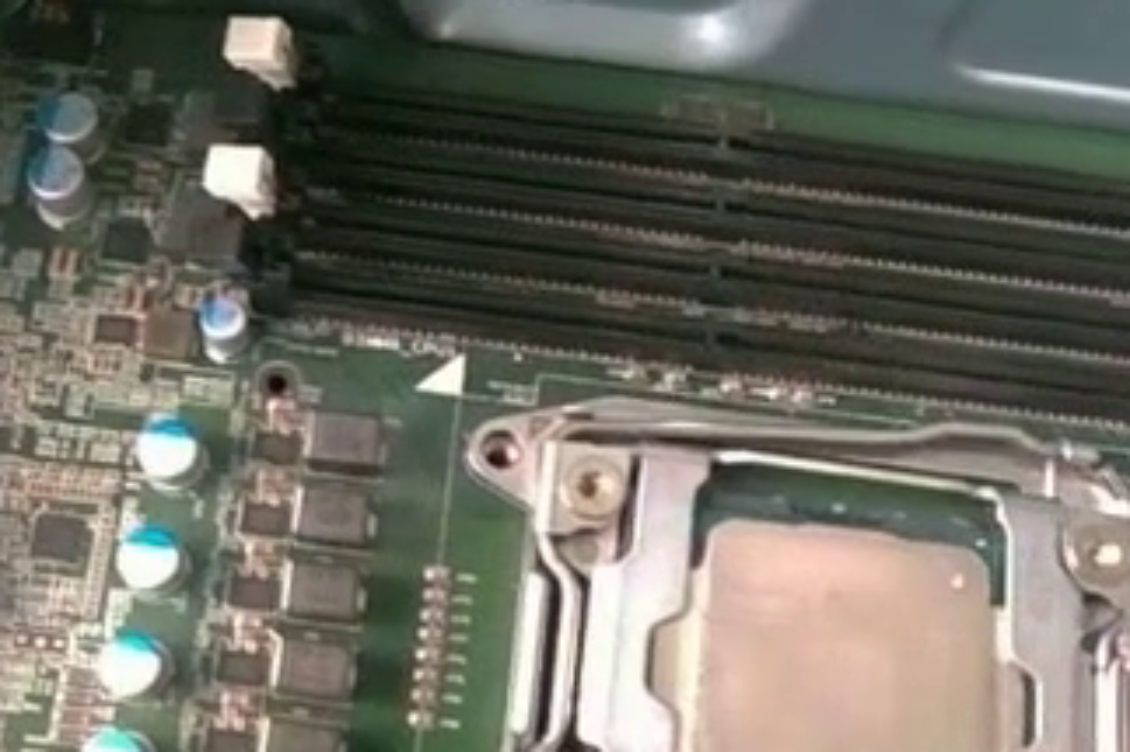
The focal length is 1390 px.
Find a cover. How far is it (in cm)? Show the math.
Position in the image: (844, 694)
Edge pixels: (677, 687), (995, 710)
Size in the image = √((995 - 677)² + (710 - 687)²) = 319 px
Real size ≈ 4.1 cm
Distance from the camera = focal length · real size / size in the image = 1390 · 4.1 / 319 = 17.9 cm
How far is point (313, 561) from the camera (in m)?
0.184
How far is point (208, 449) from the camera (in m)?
0.193
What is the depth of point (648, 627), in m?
0.181
